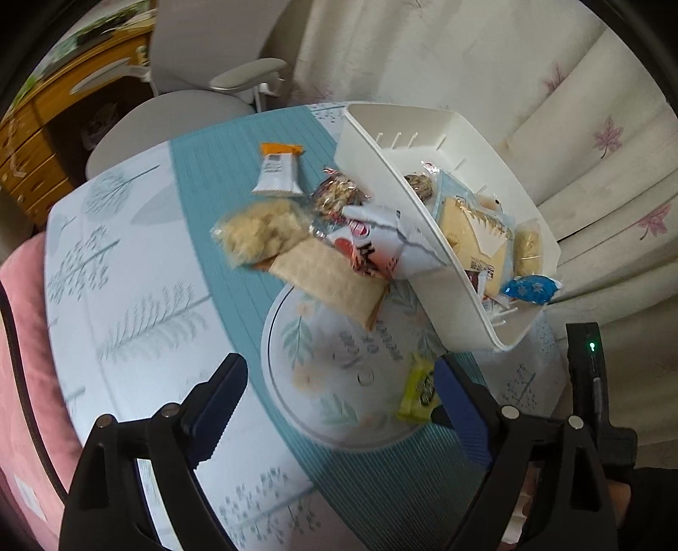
**Which is the closer of the two, the point at (334, 327) or the point at (554, 363)? Use a full sentence.**
Between the point at (334, 327) and the point at (554, 363), the one closer to the camera is the point at (334, 327).

**Is the point at (336, 449) less than 4.3 inches out from the lens?**
nope

**What depth would a depth sensor at the camera report for the point at (252, 187), in inches? Use a full sentence.**
From the viewpoint of this photo, the point at (252, 187) is 11.2 inches away.

